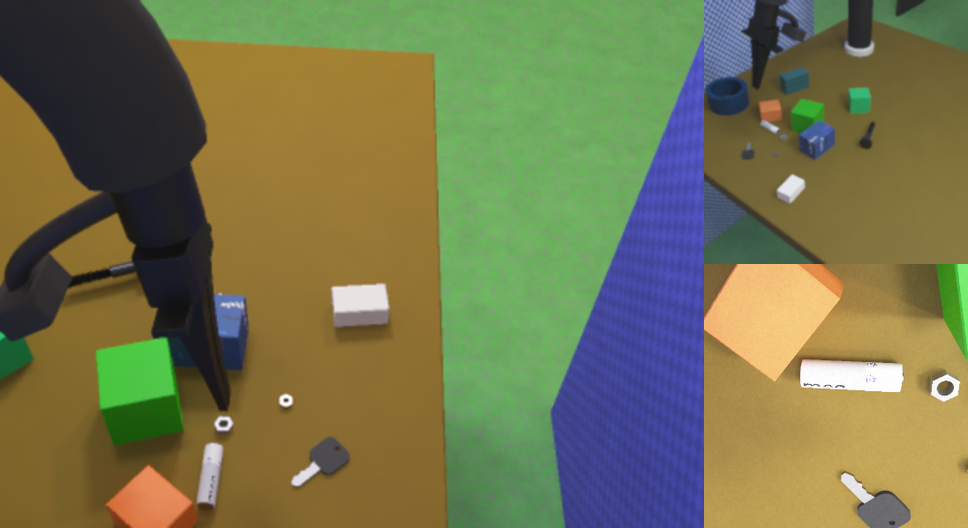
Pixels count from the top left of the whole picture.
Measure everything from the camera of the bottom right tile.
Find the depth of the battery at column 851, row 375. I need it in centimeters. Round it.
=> 21 centimeters
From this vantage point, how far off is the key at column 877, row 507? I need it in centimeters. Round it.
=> 25 centimeters
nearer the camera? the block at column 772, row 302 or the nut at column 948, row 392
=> the block
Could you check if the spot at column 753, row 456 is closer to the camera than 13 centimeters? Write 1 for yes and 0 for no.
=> 0
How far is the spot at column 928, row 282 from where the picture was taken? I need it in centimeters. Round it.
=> 20 centimeters
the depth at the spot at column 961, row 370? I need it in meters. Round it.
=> 0.22 meters
